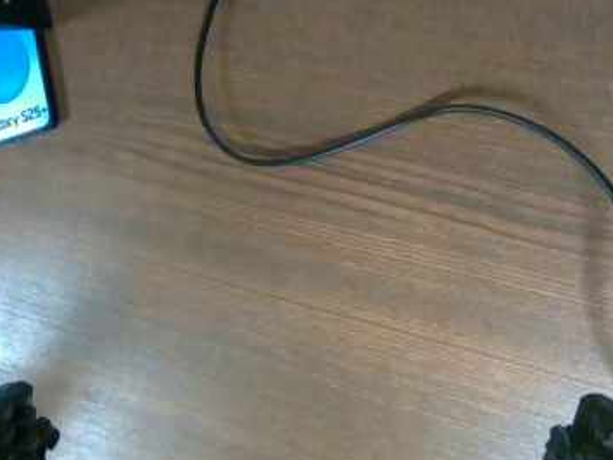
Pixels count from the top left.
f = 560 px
I want to know how far the spot at (282, 258) is from the camera. Report lengths in cm. Round it. Digits only. 37
What depth does the camera see the spot at (322, 327) at (cm)? Round it. Digits only. 37
Please tell me the depth of the spot at (448, 120) as seen from the camera. Report lengths in cm. Round it. Digits only. 34
